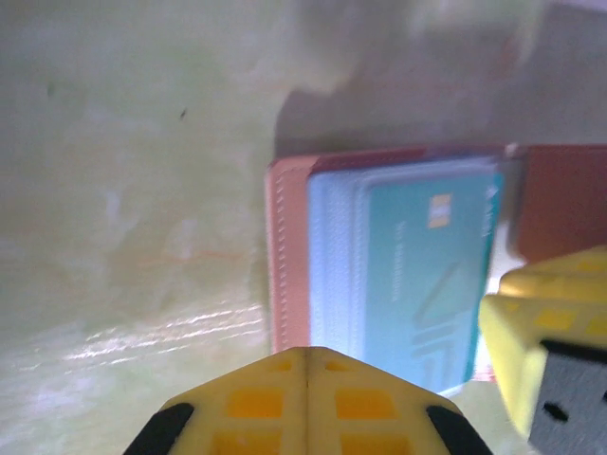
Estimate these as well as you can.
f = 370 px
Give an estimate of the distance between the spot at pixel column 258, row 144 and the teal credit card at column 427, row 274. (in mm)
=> 71 mm
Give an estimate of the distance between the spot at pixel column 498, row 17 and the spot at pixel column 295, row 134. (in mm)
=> 89 mm
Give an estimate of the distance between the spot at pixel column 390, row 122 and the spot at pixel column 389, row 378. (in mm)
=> 82 mm
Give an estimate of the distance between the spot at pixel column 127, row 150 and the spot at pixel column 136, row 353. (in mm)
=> 57 mm
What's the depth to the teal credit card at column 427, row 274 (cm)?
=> 12.7 cm
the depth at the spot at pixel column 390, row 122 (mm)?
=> 123 mm
